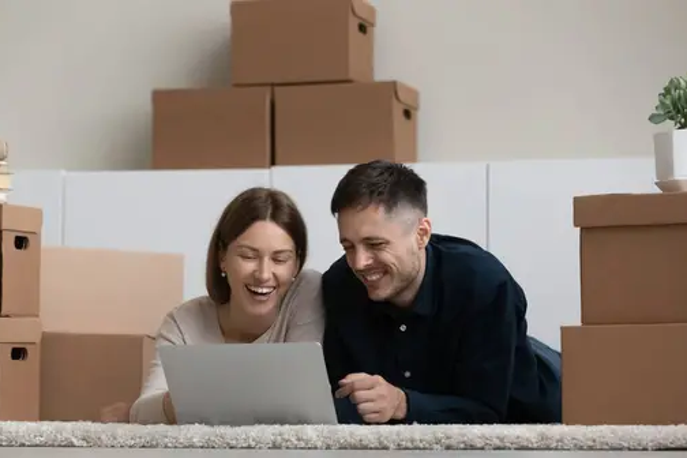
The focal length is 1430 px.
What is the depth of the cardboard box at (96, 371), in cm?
335.2
